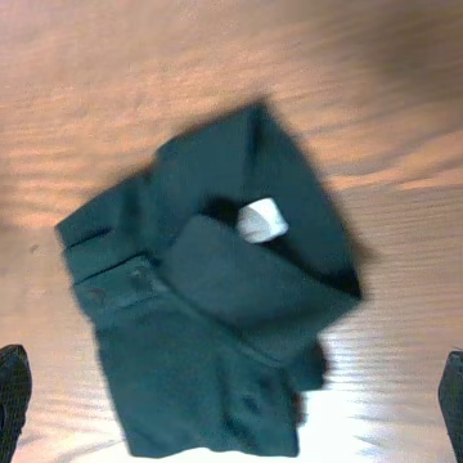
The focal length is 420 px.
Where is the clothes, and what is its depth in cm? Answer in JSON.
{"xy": [215, 296], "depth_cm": 27.3}
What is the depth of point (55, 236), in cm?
36.0
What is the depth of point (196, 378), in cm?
27.5
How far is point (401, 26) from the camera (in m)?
0.294
